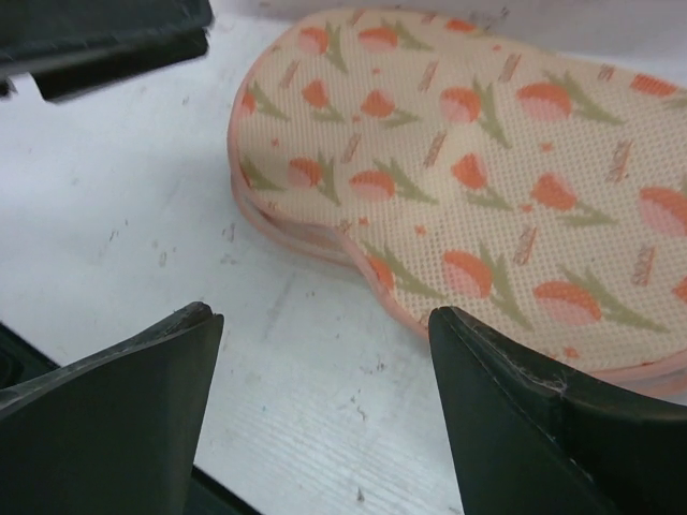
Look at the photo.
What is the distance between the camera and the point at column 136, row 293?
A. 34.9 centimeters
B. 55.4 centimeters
A. 34.9 centimeters
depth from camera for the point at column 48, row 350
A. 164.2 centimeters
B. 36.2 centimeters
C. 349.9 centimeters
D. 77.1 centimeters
B. 36.2 centimeters
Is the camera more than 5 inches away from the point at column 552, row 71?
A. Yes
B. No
A. Yes
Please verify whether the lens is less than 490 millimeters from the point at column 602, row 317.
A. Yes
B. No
A. Yes
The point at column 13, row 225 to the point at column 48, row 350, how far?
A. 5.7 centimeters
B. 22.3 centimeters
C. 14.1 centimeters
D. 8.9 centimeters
C. 14.1 centimeters
